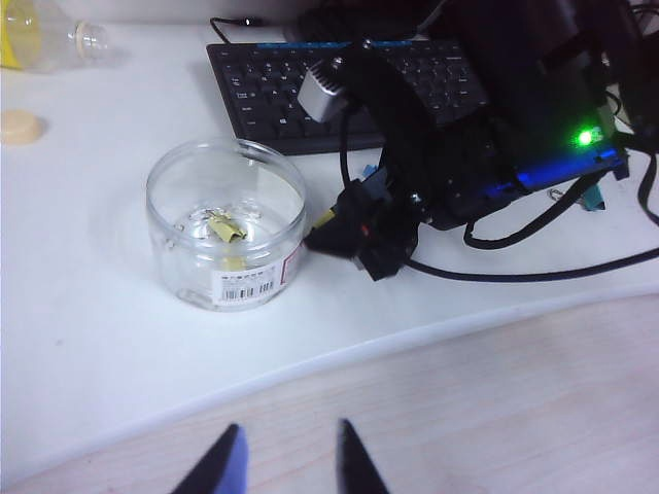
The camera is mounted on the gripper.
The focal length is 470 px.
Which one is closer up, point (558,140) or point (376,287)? Point (558,140) is the nearer one.
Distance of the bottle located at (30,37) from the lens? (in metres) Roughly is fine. I'd estimate 0.42 meters.
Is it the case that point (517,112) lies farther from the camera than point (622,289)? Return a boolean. false
